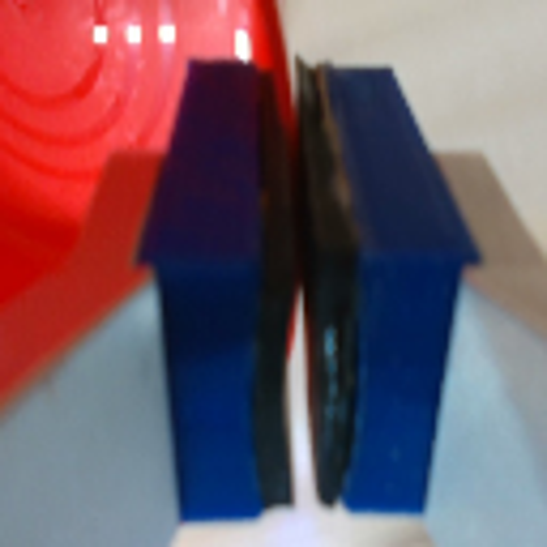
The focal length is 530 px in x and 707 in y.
Query: Can you tell how far point column 386, row 23 is from the camera?
Result: 0.162 m
Query: What's the distance from my viewpoint to point column 459, row 23?
Result: 0.164 m
Query: How much distance lies between point column 459, row 23 and point column 386, row 23, point to point?
Result: 0.023 m
Query: Checking: how far is point column 382, row 40 from my camera right now?
Result: 0.164 m
Query: From the camera, how far is point column 497, row 23?
Result: 0.165 m
Query: How far from point column 497, row 23 is point column 382, row 40?
Result: 0.036 m
